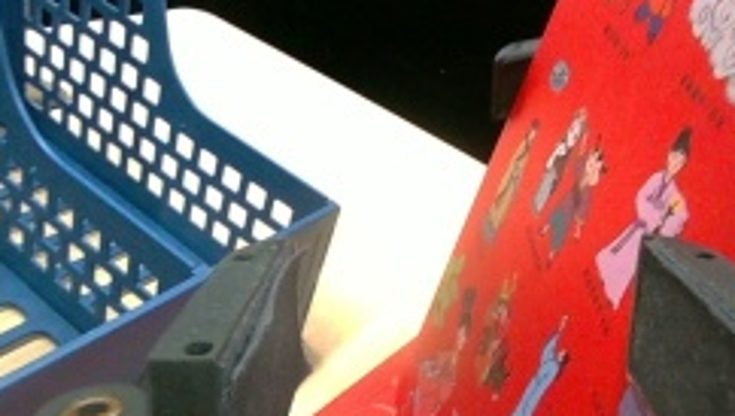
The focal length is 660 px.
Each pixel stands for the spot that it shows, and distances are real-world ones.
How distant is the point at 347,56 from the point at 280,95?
3.430 ft

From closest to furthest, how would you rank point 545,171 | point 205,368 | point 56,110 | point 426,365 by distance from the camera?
point 205,368 → point 545,171 → point 426,365 → point 56,110

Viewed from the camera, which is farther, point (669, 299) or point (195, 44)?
point (195, 44)

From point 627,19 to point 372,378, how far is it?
20.2 centimetres

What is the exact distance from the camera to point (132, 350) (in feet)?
0.754

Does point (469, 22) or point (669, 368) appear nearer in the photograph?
point (669, 368)

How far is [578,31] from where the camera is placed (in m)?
0.201

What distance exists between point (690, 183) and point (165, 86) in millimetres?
291

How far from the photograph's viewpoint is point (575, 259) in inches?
6.73

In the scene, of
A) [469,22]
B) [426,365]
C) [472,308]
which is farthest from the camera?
[469,22]

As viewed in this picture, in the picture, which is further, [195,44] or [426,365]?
[195,44]

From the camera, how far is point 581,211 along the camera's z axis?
173 mm

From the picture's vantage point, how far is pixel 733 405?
7.1 centimetres

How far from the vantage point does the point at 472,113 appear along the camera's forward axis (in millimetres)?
1473

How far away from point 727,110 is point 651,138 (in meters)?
0.023

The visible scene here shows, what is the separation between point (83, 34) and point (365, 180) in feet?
0.723

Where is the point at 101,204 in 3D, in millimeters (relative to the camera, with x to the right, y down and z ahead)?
(-105, -1, 268)

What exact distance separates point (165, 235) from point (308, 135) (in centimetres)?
19.1

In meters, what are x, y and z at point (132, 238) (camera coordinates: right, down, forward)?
(-0.092, 0.012, 0.263)

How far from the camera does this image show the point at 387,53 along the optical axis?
1.540m

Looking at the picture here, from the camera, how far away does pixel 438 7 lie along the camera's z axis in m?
1.428

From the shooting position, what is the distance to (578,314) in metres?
0.162

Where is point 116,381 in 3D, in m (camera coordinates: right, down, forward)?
(-0.087, 0.060, 0.231)
